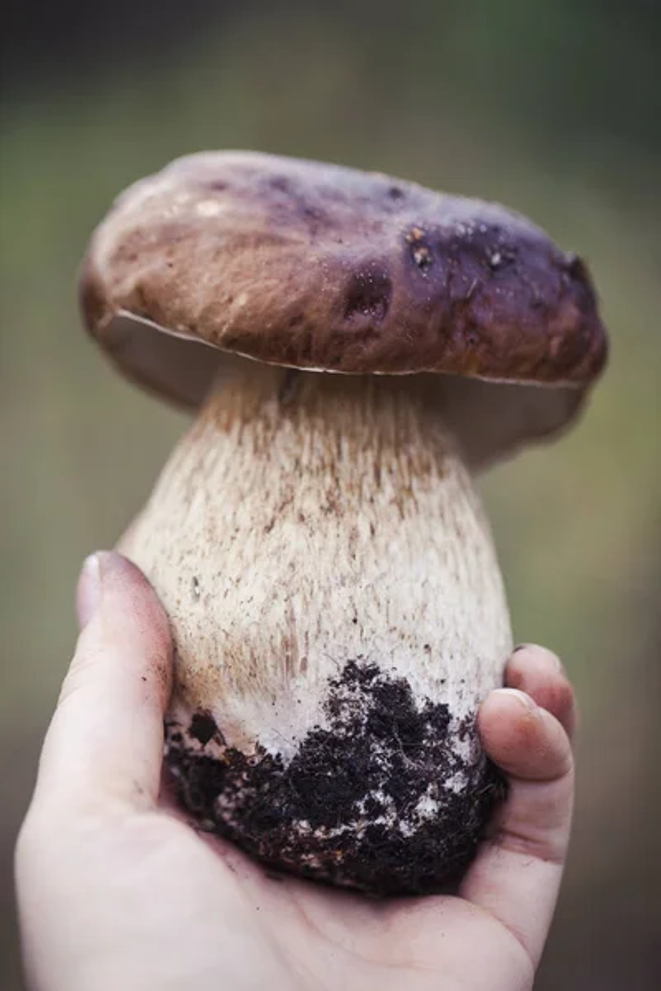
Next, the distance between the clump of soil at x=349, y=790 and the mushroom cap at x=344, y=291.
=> 0.101m
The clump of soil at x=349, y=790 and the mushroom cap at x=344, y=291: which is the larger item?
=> the mushroom cap
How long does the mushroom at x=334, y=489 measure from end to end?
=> 0.149m
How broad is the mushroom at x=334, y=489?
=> 0.090m
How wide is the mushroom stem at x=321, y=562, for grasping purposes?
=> 0.070m
